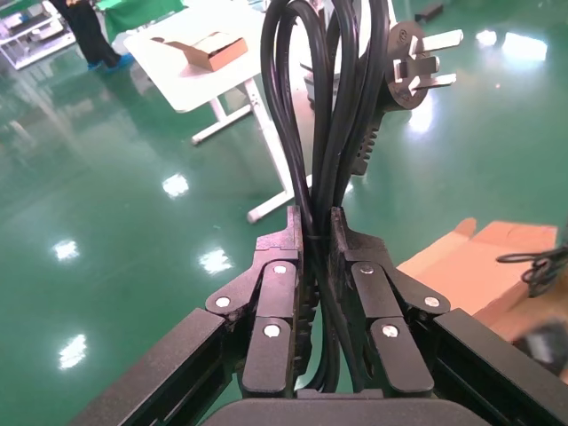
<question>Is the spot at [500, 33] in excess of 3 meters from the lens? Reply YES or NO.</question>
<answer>NO</answer>
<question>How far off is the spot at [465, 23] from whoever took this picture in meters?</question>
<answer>2.23</answer>
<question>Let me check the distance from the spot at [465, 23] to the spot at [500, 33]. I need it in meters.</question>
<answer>0.24</answer>
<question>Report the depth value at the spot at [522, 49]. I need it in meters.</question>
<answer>1.92</answer>
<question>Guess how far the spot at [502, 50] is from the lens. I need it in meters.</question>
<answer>1.96</answer>
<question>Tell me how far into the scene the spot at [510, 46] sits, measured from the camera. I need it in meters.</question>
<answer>1.97</answer>
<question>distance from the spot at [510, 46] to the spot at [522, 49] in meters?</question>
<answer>0.06</answer>
